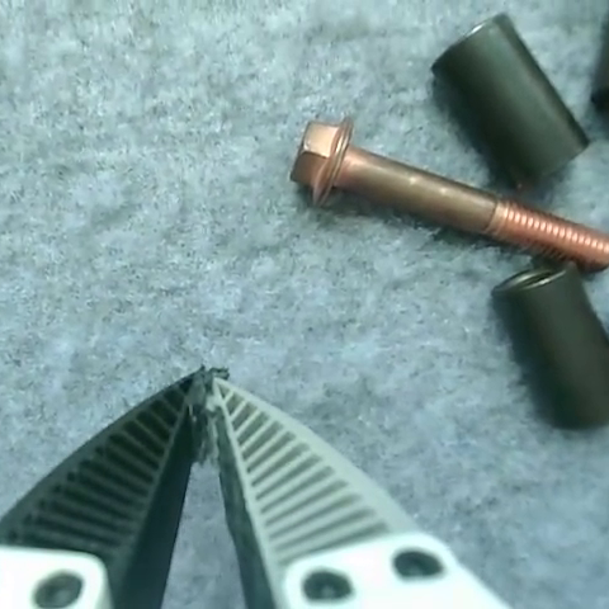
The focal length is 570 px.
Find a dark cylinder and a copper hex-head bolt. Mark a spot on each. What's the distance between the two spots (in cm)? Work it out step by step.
Dark cylinder: pixel (575, 373), depth ≈ 12.7 cm
Copper hex-head bolt: pixel (326, 164), depth ≈ 13.0 cm
Difference across the image ≈ 7.2 cm
Depth difference = 13.0 − 12.7 = 0.3 cm
Straight-line distance = √(difference across the image² + depth difference²) = √(7.2² + 0.3²) = 7.2 cm
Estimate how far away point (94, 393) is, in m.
0.151
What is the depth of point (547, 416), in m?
0.139
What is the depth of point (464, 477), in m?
0.142
